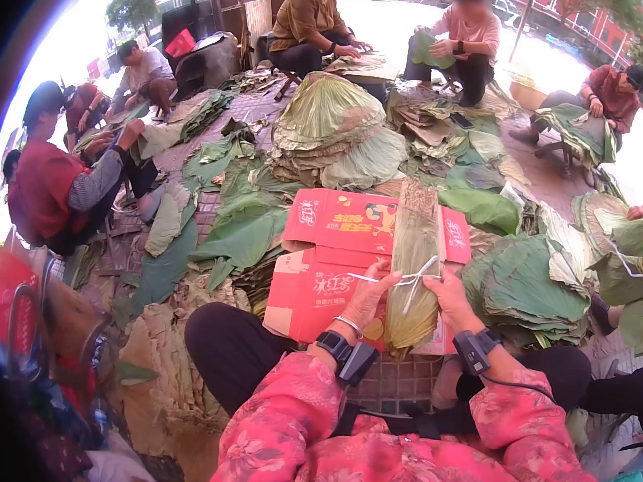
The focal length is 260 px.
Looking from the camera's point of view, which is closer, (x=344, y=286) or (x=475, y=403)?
(x=475, y=403)

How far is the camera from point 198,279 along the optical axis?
0.764 meters

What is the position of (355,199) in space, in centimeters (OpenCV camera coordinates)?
(8.6, -10.8, 66.4)

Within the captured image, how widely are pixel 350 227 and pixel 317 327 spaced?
0.246m

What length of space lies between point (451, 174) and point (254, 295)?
85.0cm

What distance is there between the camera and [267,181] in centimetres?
104.9

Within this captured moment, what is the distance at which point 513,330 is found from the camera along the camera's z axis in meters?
0.417

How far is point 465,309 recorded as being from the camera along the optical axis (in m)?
0.360

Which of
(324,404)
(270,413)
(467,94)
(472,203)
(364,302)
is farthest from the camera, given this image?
(467,94)

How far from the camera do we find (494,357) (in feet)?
0.963

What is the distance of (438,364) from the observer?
2.099 feet

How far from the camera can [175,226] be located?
983 mm

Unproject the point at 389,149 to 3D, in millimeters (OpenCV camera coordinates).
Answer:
(280, -403, 1046)

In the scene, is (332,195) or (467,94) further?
(467,94)

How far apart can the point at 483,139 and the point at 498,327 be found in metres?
0.938

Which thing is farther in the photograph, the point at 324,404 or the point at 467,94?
the point at 467,94

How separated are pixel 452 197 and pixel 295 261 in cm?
58.6

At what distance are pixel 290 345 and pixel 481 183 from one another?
33.32 inches

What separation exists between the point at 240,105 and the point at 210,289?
1.373 metres

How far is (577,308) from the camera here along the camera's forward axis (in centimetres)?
36.9

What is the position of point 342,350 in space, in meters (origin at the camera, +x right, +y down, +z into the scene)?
(0.026, 0.168, 0.370)

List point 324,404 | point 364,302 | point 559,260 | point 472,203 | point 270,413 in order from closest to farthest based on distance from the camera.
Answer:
point 270,413, point 324,404, point 364,302, point 559,260, point 472,203

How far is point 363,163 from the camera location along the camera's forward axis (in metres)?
0.981
